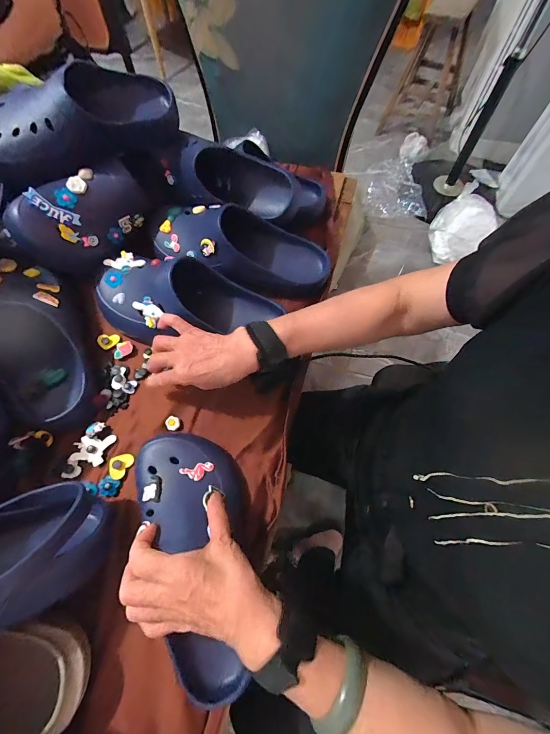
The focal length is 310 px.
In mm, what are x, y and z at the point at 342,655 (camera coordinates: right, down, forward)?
(56, 239, 258)

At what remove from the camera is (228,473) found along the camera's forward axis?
377mm

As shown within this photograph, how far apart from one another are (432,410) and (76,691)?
51.2 centimetres

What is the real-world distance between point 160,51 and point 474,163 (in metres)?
1.688

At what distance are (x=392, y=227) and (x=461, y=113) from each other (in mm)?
838

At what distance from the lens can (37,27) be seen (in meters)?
0.726

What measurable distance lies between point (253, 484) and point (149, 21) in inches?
89.54

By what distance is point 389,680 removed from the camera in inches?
10.45

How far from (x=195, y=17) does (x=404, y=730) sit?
3.181 feet

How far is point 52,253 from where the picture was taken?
0.443 metres

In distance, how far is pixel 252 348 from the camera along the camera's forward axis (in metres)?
0.369

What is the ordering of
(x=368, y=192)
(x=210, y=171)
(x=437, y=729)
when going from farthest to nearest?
(x=368, y=192) > (x=210, y=171) > (x=437, y=729)

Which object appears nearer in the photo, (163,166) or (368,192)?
(163,166)

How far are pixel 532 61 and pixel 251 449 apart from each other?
6.364 ft

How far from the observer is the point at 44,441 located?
41.2 cm

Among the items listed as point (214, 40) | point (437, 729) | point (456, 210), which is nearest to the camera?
point (437, 729)

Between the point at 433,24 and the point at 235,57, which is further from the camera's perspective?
the point at 433,24

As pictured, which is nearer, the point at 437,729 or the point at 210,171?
the point at 437,729

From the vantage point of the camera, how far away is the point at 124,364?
0.469 m

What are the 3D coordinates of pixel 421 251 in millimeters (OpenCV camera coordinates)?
(599, -474, 1276)

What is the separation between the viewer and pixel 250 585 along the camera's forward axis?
0.895ft

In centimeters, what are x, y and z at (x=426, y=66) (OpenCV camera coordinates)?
(69.3, -137.1, 142.4)

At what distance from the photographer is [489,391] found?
43.3cm
